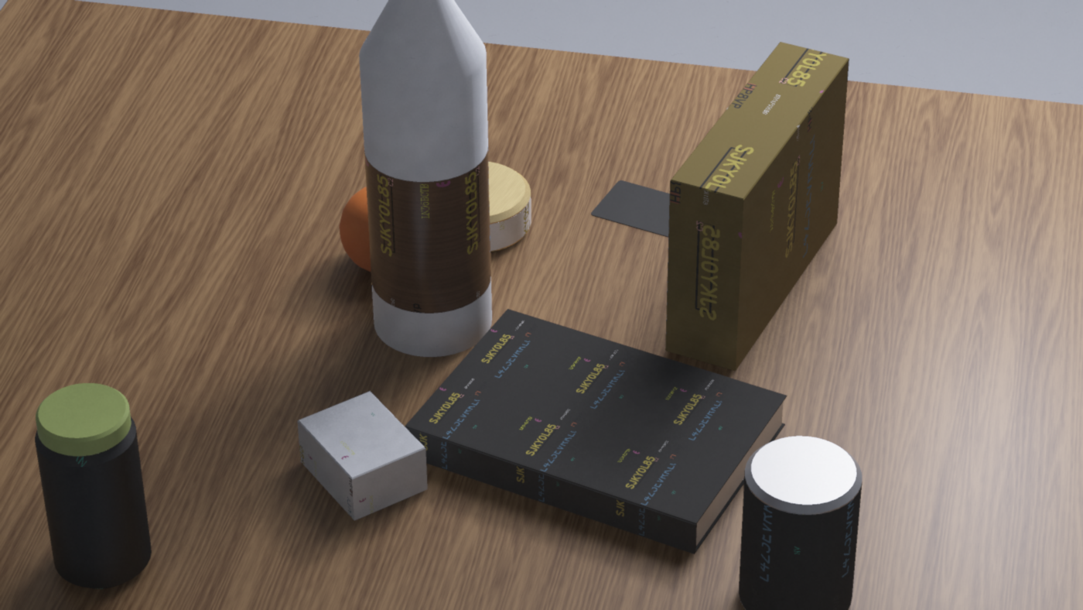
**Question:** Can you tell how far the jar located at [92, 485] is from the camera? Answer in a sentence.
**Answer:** Relative to the camera, the jar located at [92, 485] sits at a depth of 1.69m.

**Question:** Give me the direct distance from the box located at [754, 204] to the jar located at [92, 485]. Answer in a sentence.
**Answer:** The actual distance between the box located at [754, 204] and the jar located at [92, 485] is close to 0.50m.

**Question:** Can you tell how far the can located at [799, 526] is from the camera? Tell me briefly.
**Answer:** The can located at [799, 526] is at a depth of 1.66m.

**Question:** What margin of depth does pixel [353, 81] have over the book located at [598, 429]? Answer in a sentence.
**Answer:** The depth gap between the book located at [598, 429] and the farther pixel [353, 81] is 0.41m.

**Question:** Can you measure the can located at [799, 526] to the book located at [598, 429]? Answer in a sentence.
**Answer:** The direct distance between the can located at [799, 526] and the book located at [598, 429] works out to 0.23m.

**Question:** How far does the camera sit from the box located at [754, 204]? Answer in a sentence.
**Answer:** Seen from the camera, the box located at [754, 204] lies at a depth of 1.87m.

